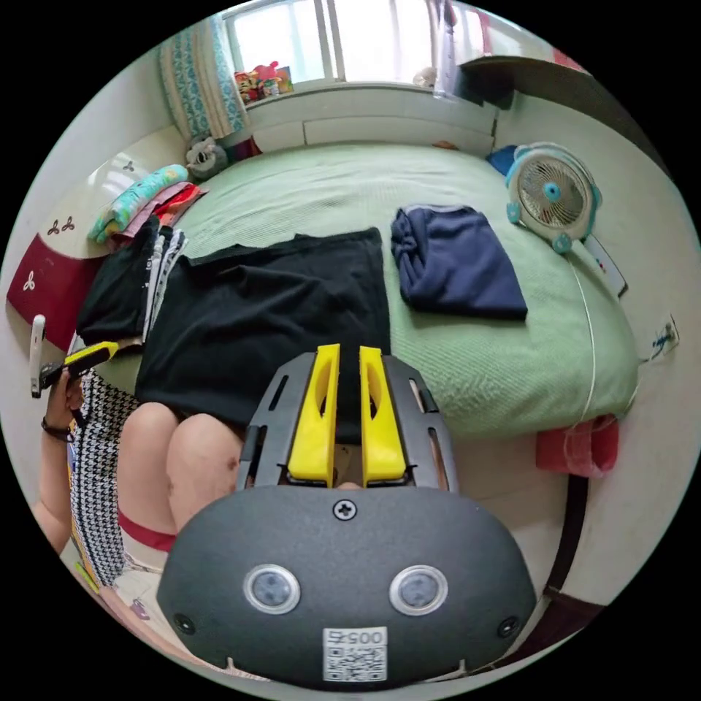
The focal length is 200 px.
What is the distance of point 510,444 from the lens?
2.229 ft

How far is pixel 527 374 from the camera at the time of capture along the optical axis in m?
0.276

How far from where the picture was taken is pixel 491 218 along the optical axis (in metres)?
0.449

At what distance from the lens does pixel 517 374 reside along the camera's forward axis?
0.280 metres

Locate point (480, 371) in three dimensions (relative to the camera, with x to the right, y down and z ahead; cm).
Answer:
(20.0, 2.5, 28.4)

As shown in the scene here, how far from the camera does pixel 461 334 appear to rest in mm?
304

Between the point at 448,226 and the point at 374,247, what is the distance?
6.99 inches

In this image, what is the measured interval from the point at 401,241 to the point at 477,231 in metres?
0.199

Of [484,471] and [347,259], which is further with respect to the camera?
[484,471]

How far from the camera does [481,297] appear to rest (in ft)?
1.011

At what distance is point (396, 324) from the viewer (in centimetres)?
31.9

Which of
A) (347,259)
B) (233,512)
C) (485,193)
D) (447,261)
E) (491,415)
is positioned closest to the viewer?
(233,512)

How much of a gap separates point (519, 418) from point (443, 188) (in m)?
0.738

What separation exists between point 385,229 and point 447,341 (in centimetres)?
30.2

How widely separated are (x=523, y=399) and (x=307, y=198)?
75.4 cm

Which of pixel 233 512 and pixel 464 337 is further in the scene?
pixel 464 337

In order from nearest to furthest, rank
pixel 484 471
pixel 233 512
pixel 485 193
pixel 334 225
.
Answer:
pixel 233 512 → pixel 334 225 → pixel 485 193 → pixel 484 471

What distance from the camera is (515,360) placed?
0.286 metres

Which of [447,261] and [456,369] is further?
[447,261]

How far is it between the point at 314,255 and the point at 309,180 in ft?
1.721

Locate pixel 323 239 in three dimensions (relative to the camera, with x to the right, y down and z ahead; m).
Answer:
(-0.066, -0.261, 0.415)

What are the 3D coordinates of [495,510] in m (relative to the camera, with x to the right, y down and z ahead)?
(0.589, 0.639, 0.571)

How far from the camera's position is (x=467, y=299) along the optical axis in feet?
0.994
